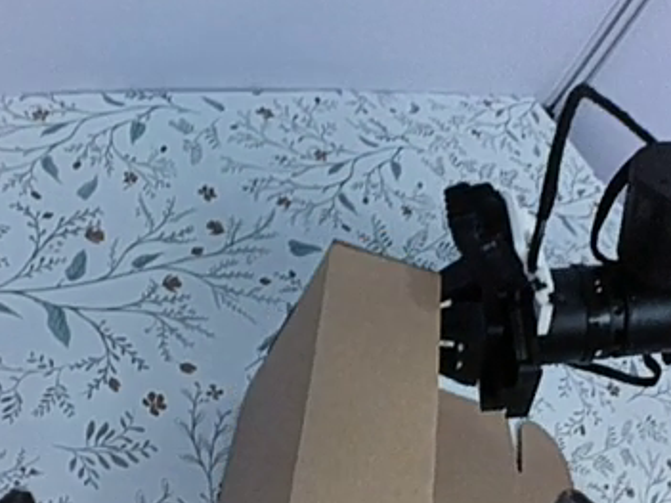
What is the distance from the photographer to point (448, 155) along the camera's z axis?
0.773m

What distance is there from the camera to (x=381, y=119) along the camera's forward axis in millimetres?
762

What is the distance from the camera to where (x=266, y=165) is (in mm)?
631

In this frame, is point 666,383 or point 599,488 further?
point 666,383

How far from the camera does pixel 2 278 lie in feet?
1.442

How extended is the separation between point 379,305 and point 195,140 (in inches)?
14.34

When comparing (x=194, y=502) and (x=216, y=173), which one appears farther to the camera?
(x=216, y=173)

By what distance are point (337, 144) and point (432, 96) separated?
0.215 meters

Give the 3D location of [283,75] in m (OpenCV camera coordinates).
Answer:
(-0.056, -0.194, 0.702)

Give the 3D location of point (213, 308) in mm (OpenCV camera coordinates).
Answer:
(-96, 46, 506)

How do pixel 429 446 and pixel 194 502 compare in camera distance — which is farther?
pixel 194 502

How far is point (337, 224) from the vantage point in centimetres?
62.2

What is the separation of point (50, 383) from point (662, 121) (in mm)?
868

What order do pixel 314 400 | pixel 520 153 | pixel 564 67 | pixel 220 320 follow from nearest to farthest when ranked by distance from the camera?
pixel 314 400, pixel 220 320, pixel 520 153, pixel 564 67

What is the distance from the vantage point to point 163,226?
533 mm

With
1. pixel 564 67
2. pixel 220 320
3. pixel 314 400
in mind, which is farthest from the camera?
pixel 564 67

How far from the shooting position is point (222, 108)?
25.90 inches

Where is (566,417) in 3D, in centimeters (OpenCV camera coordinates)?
(22.1, 16.0, 58.7)

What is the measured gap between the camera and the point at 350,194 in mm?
657

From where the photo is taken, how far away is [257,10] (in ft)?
1.993

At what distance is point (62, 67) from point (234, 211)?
0.214 metres

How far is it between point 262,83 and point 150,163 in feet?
0.621

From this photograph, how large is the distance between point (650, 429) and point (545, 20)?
1.789ft
